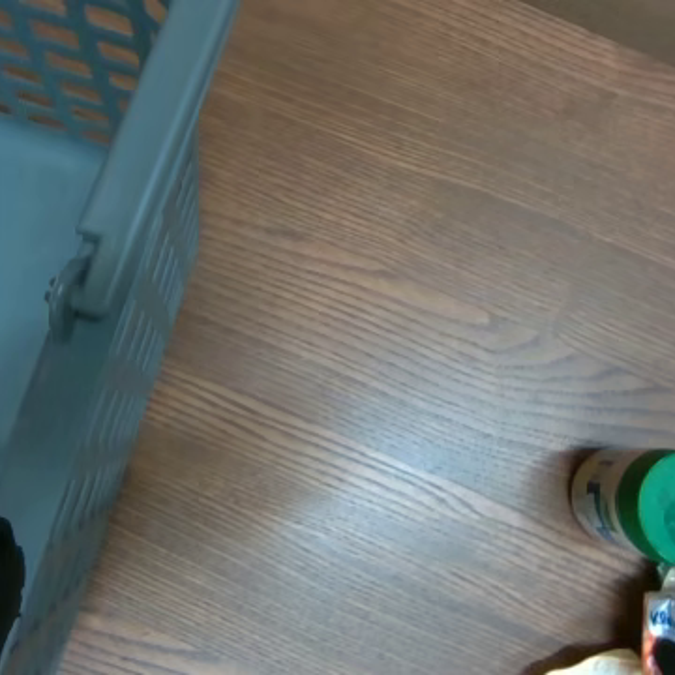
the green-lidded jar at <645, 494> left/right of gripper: right
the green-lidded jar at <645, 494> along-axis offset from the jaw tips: 19.9 centimeters
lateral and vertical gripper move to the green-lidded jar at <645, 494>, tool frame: right 18.4 centimeters, then down 15.7 centimeters
